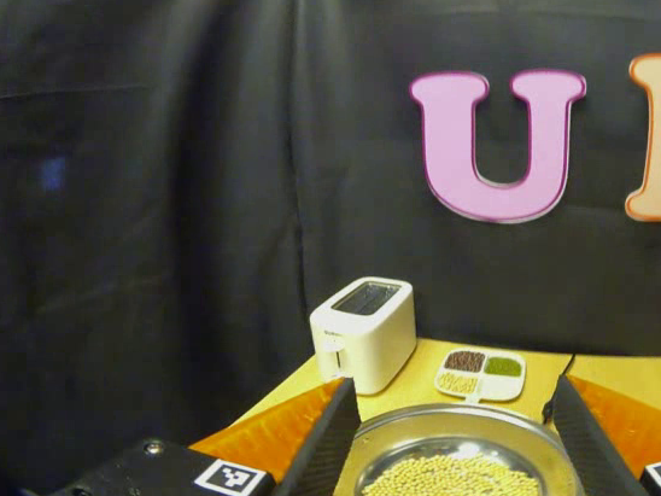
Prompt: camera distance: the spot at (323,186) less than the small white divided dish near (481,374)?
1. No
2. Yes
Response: 1.

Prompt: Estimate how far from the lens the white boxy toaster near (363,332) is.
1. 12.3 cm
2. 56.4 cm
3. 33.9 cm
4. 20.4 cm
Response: 2.

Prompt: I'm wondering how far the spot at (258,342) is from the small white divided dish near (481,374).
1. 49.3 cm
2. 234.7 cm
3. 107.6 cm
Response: 1.

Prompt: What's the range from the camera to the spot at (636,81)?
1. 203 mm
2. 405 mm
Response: 2.

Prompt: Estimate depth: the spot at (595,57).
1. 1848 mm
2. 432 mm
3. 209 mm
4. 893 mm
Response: 2.

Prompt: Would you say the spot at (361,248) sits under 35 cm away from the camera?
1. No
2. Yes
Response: 1.

